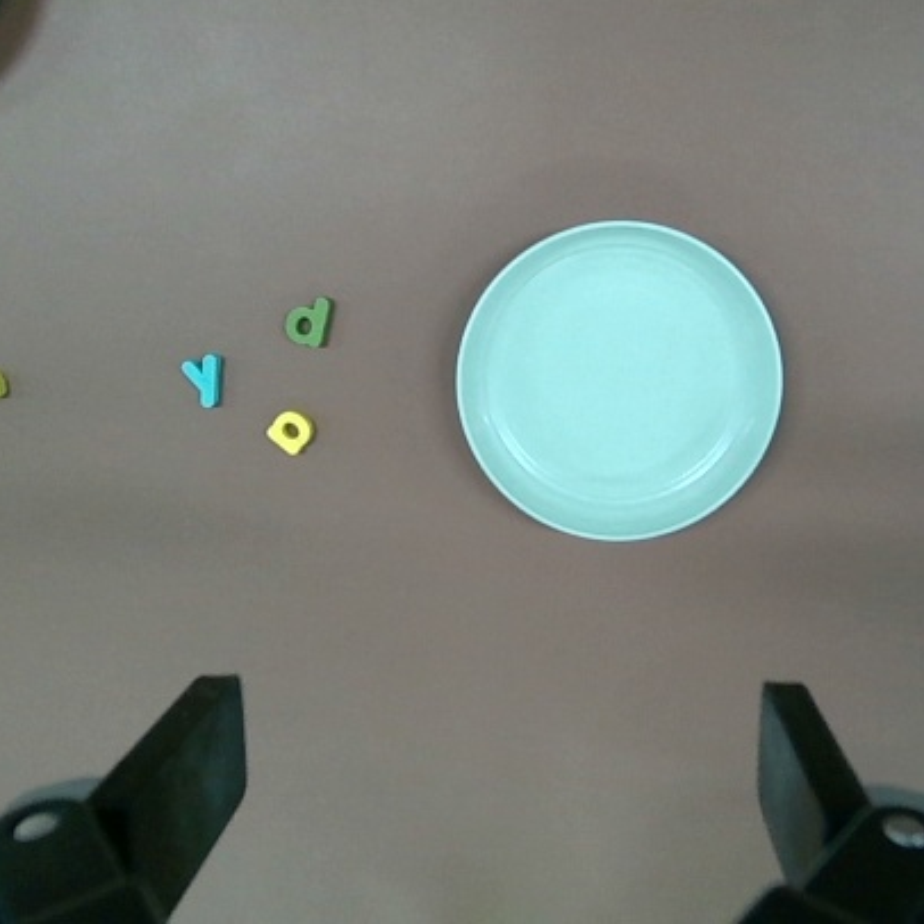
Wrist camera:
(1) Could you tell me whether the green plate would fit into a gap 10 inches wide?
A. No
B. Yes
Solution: B
